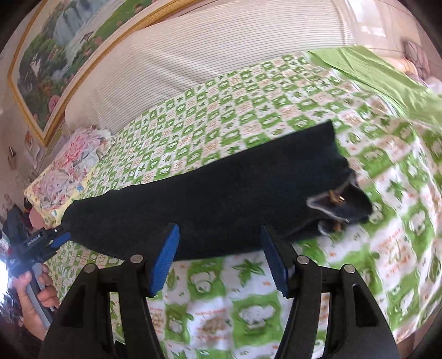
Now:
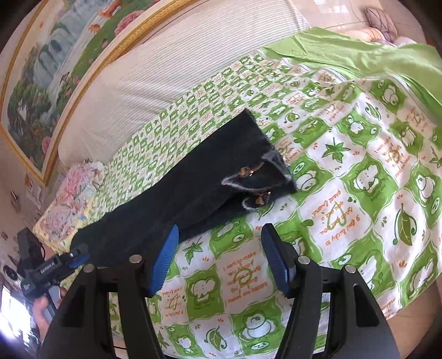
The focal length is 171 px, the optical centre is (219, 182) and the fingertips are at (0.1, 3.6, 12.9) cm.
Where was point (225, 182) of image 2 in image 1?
[312, 204]
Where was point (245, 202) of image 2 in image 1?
[320, 225]
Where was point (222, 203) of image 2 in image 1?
[304, 225]
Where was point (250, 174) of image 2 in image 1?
[340, 200]
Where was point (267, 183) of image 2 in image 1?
[355, 213]
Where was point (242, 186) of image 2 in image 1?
[333, 214]
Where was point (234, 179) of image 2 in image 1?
[323, 203]
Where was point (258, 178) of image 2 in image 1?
[344, 204]
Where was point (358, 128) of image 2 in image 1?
[413, 172]
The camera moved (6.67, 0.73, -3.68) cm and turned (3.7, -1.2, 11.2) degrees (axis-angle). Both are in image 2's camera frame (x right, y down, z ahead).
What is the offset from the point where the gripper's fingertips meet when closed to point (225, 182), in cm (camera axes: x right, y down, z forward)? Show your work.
Same point in image 1: (312, 204)
Lens distortion: too large to triangulate
Estimated depth ≈ 13.9 cm
Right of the camera = (x − centre x) × depth ÷ focal length = (225 − 219) × 13.9 ÷ 171 = 0.5 cm
Down from the camera = (y − centre y) × depth ÷ focal length = (182 − 182) × 13.9 ÷ 171 = 0.0 cm
Offset = (right, down, depth) − fingertips = (0.5, 0.0, 13.9) − (0.1, 3.6, 12.9) = (0.4, -3.6, 1.0) cm
Between the fingers? no
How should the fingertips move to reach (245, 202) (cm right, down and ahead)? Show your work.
Same point in image 1: (320, 225)
Lens distortion: too large to triangulate
Estimated depth ≈ 14.6 cm
Right of the camera = (x − centre x) × depth ÷ focal length = (245 − 219) × 14.6 ÷ 171 = 2.2 cm
Down from the camera = (y − centre y) × depth ÷ focal length = (202 − 182) × 14.6 ÷ 171 = 1.7 cm
Offset = (right, down, depth) − fingertips = (2.2, 1.7, 14.6) − (0.1, 3.6, 12.9) = (2.1, -1.9, 1.7) cm
Between the fingers? no
